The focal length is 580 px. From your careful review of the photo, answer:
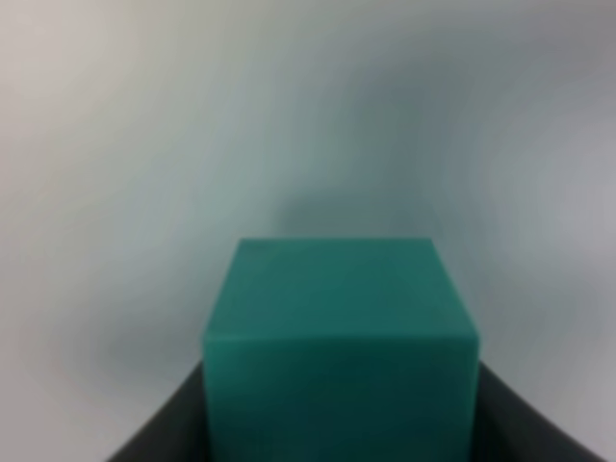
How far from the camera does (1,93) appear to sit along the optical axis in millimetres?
137

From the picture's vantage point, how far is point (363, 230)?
165 mm

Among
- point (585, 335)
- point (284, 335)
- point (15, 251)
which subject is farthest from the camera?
point (585, 335)

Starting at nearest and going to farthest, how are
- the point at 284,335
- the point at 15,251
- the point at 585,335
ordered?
the point at 284,335, the point at 15,251, the point at 585,335

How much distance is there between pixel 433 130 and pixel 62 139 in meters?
0.095

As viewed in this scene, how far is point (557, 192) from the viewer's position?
6.82 inches

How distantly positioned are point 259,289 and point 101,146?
0.226ft

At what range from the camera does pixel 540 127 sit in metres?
0.166

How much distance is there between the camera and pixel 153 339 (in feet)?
0.531

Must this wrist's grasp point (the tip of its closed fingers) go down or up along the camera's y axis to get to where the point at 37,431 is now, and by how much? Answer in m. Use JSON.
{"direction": "down", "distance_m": 0.025}

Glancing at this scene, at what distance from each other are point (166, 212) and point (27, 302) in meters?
0.043

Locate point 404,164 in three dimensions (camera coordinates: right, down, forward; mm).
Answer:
(26, -19, 161)

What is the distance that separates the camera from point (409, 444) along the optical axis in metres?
0.091

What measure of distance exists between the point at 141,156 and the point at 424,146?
0.075 metres

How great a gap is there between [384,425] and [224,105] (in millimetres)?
90

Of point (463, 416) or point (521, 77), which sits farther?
point (521, 77)

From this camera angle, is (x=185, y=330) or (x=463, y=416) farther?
(x=185, y=330)

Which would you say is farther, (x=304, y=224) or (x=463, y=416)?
(x=304, y=224)

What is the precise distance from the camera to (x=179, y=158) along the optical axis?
0.149 metres

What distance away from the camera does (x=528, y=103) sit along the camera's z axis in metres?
0.163

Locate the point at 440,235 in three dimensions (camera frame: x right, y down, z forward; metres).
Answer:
(0.038, 0.001, 0.170)

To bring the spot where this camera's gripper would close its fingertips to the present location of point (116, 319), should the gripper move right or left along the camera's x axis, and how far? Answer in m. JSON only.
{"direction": "left", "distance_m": 0.054}

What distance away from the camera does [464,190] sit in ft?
0.548

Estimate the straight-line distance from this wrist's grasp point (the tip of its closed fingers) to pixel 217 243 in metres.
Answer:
0.053

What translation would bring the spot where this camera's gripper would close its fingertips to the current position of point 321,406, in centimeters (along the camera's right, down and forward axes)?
(-0.1, -0.4, -3.2)

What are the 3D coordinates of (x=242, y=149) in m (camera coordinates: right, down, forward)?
(-0.018, -0.021, 0.151)

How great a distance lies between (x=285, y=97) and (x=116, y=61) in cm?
4.1
